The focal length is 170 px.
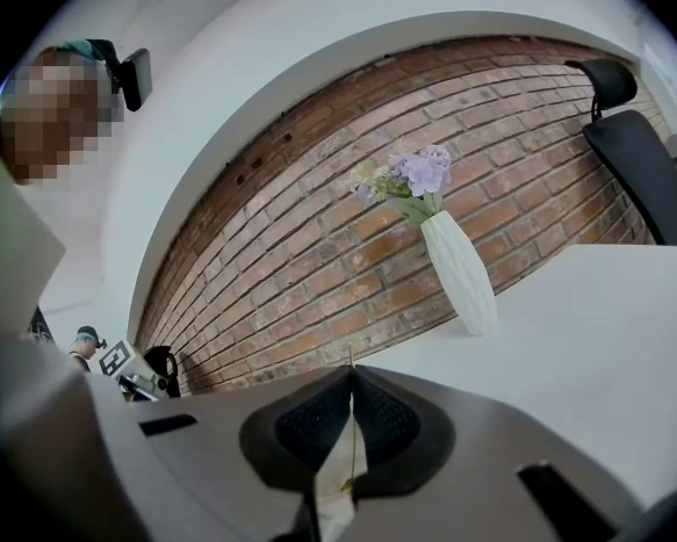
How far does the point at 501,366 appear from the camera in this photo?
6.09 inches

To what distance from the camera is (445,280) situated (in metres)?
0.259

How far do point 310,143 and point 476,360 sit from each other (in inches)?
23.48

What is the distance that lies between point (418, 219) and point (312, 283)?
29.0cm

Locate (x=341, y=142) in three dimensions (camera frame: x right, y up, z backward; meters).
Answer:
(0.004, 0.328, -0.394)

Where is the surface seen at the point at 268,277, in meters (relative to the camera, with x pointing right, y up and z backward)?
(-0.200, -0.019, -0.489)

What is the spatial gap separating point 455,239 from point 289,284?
0.398 m

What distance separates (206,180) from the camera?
0.471m

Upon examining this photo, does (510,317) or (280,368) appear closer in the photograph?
(510,317)

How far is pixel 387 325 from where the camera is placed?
393mm

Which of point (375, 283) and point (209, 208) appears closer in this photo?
point (375, 283)

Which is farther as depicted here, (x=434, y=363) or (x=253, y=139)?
(x=253, y=139)

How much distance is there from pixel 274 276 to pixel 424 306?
39.8 centimetres

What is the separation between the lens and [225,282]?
550 millimetres

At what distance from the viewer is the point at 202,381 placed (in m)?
0.706

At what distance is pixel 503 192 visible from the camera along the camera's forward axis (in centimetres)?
28.7

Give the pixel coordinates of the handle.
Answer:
[350, 449]

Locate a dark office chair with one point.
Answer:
(634, 159)

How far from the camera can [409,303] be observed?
1.227 feet
